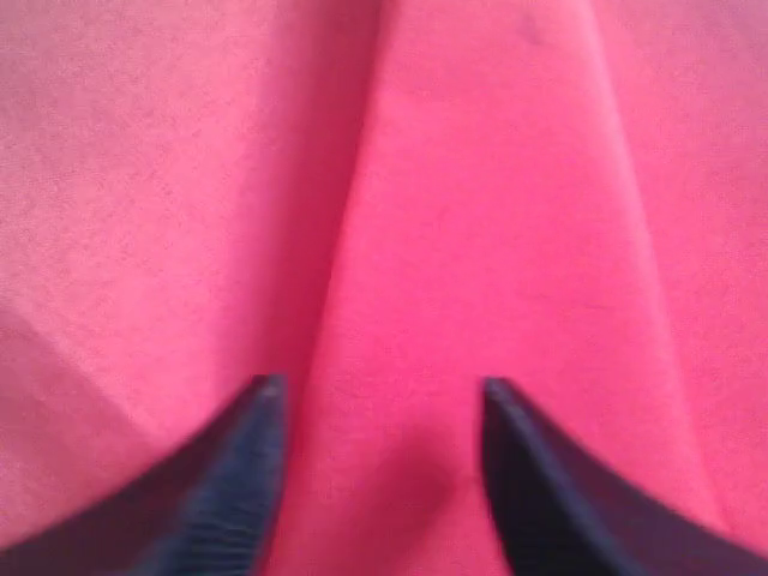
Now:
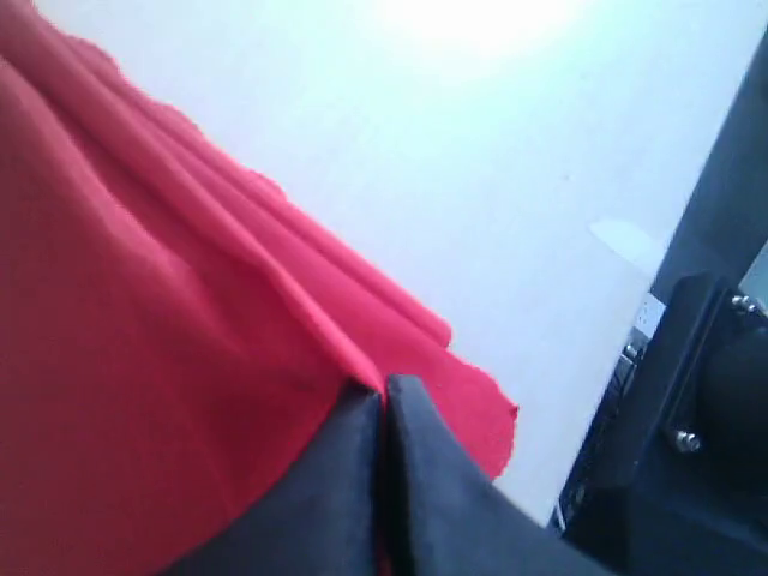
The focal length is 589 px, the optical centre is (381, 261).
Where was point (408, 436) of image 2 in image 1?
on the gripper
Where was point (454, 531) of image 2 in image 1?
on the gripper
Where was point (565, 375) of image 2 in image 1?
out of view
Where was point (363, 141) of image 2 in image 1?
out of view
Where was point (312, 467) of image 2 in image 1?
on the gripper
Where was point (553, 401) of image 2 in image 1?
out of view
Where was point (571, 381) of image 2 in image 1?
out of view
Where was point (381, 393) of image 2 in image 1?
on the gripper
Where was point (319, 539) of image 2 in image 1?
on the gripper
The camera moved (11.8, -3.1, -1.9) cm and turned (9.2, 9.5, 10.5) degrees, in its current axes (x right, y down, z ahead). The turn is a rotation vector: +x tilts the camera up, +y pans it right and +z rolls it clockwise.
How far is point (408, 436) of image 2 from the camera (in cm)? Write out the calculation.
Same point in image 1: it moves with the camera, so can't triangulate
Estimated depth ≈ 9.0 cm
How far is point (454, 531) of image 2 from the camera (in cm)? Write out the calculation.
Same point in image 1: it moves with the camera, so can't triangulate
Estimated depth ≈ 6.7 cm
